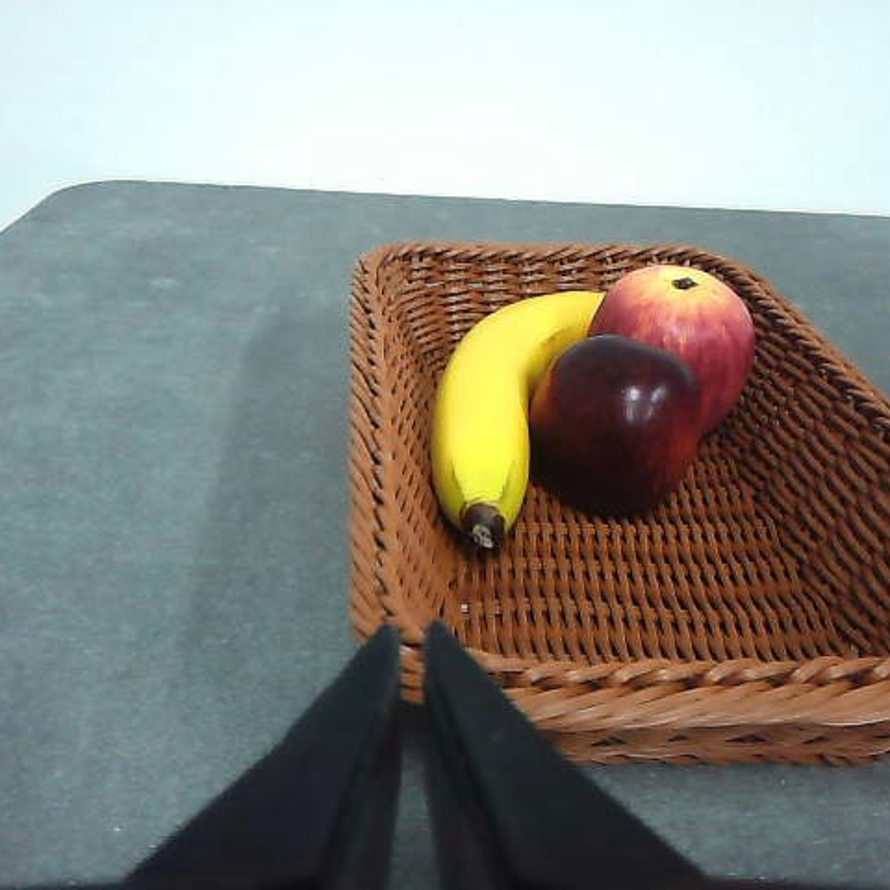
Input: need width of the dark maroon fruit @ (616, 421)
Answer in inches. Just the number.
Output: 2.5
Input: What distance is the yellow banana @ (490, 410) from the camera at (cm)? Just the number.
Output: 31.4
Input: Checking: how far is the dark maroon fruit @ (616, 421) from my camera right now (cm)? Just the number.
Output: 29.9
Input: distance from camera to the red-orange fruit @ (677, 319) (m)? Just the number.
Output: 0.336
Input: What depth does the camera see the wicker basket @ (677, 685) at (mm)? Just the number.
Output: 192
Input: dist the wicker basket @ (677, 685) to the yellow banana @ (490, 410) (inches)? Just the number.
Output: 5.6
